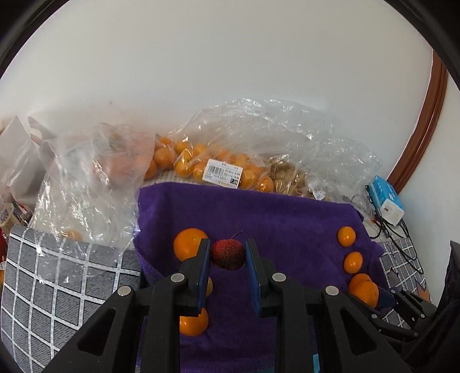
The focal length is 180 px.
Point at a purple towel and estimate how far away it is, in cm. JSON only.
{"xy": [293, 231], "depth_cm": 24.4}
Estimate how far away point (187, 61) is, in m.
0.23
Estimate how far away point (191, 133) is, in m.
0.27
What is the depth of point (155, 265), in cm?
14.5
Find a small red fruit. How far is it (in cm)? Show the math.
Position in the image: (227, 253)
Edges: (224, 239), (231, 270)
Apparent size = √((231 − 224)² + (270 − 239)²) = 32 px
Physical size ≈ 2.1 cm
Depth = focal length × physical size ÷ apparent size = 180 × 2.1 ÷ 32 = 11.8 cm
